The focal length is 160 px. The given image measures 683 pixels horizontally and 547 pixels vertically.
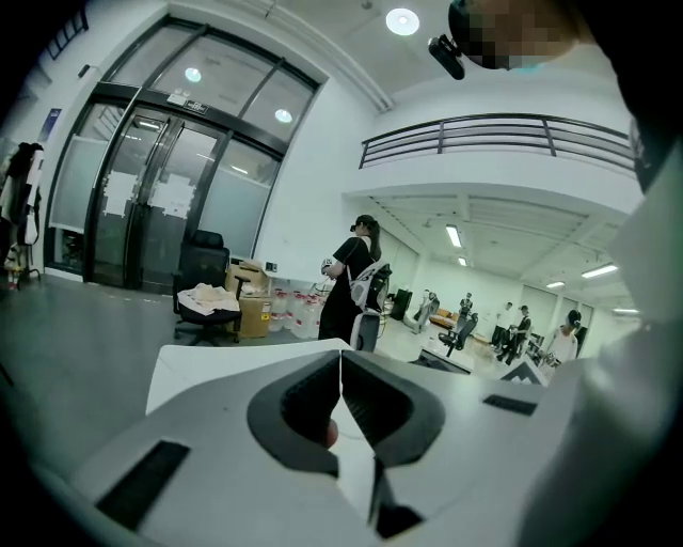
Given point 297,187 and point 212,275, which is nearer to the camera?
point 212,275

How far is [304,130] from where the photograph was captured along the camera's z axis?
2.057m

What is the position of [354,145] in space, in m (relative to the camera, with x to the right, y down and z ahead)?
(0.276, -2.520, 2.692)

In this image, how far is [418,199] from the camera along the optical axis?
256.7cm

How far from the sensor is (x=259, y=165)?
2.102m

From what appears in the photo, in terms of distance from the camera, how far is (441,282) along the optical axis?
16.738 ft

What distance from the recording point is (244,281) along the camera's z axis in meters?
1.364

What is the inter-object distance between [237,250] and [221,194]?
868 millimetres

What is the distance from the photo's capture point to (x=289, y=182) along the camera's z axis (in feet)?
7.170

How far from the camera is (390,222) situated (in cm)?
393.3

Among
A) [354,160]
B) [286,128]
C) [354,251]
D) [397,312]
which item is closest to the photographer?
[354,251]

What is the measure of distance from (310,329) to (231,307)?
1.140m

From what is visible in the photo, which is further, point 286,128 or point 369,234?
point 286,128

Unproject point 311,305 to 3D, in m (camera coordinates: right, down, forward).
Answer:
(-0.400, 0.430, 2.111)

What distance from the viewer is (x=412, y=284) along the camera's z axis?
5.720 m

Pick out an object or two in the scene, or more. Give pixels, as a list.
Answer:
- backpack [356, 280]

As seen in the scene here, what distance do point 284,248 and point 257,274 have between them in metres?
0.626

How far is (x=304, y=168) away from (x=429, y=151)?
1.915 metres
